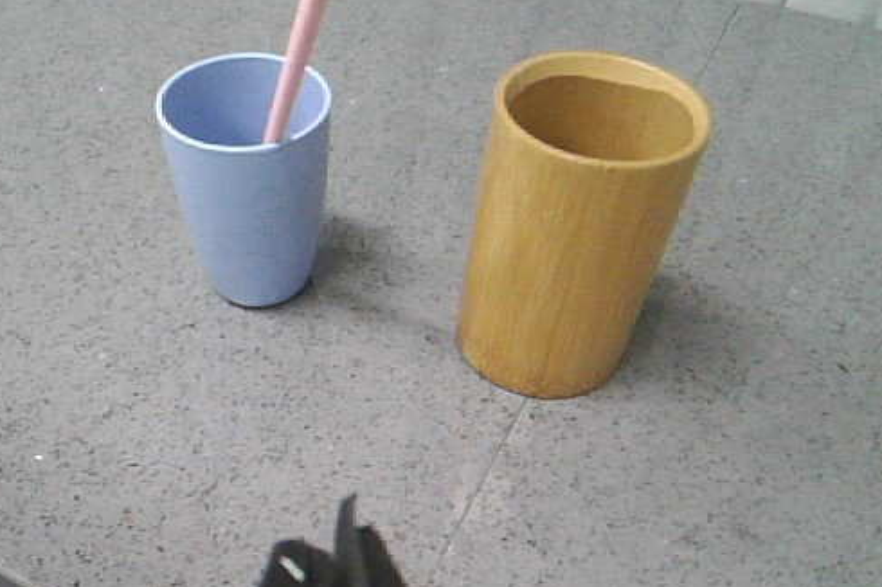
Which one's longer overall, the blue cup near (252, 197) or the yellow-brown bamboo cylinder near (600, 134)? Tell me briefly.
The yellow-brown bamboo cylinder, in real size.
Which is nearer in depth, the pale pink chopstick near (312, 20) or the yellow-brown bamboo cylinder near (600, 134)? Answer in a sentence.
It looks like the pale pink chopstick is nearer.
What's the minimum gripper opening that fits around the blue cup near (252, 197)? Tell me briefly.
About 7 cm, judging by the image.
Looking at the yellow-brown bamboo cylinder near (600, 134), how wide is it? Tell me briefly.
Around 8 cm, I'd say.
